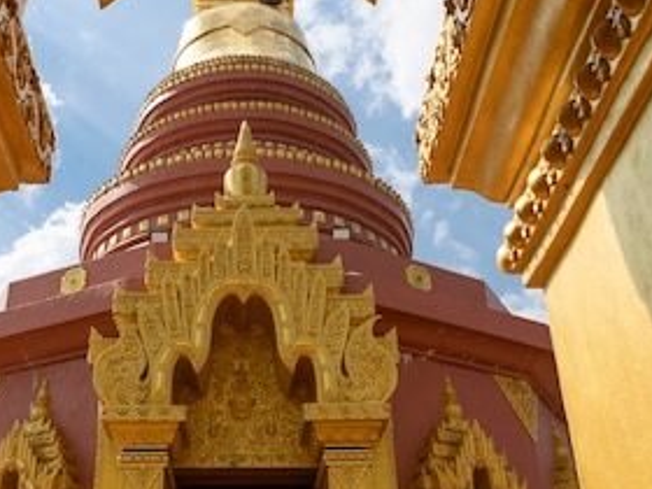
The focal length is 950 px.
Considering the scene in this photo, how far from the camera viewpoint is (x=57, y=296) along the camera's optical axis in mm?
10672

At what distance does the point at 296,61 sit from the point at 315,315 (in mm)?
9368

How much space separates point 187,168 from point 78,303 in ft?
11.7

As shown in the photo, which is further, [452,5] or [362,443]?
[362,443]

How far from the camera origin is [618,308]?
8.25 ft

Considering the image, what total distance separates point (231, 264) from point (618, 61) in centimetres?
709

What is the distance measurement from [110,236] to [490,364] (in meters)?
5.64

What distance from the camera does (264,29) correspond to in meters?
18.2

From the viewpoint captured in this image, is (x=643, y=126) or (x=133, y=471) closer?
(x=643, y=126)

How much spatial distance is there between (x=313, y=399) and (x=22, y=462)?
3159mm

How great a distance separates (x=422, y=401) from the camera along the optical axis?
1045 cm

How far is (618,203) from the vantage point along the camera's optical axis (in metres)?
2.47

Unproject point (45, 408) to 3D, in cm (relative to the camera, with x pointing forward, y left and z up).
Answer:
(987, 299, -175)

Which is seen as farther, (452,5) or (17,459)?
(17,459)

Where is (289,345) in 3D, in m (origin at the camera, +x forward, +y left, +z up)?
(8.70, 0.34, -0.92)

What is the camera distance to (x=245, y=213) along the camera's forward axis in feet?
31.0

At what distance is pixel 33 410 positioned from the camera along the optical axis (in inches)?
387

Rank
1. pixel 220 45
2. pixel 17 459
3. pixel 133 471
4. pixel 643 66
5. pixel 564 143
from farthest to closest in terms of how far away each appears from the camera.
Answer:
pixel 220 45
pixel 17 459
pixel 133 471
pixel 564 143
pixel 643 66

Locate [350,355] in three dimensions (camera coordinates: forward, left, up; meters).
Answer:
(8.64, -0.21, -1.00)

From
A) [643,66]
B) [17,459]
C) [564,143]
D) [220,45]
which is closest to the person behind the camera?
[643,66]

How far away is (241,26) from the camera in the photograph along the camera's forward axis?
18193mm

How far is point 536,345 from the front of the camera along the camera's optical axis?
11.5 meters

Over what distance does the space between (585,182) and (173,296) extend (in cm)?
668
